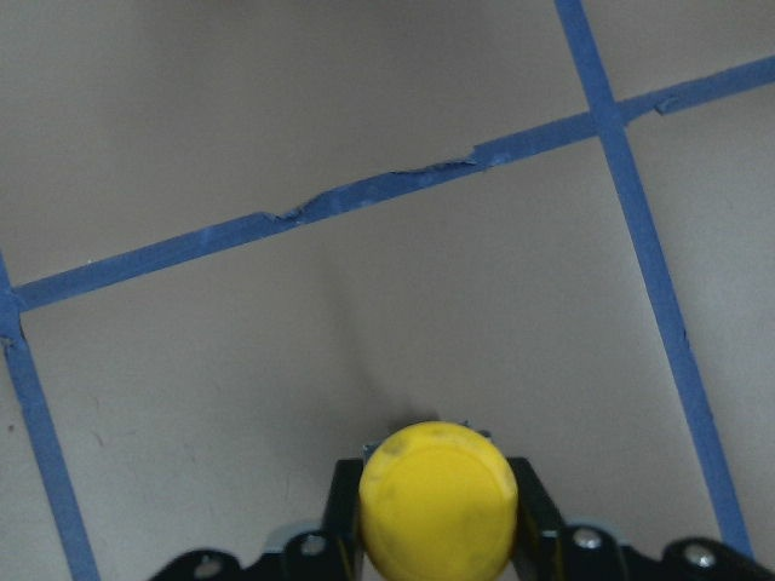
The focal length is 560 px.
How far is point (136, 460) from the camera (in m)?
0.212
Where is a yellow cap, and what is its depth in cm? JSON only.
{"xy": [437, 484], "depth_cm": 13.6}
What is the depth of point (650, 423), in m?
0.212
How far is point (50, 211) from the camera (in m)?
0.212
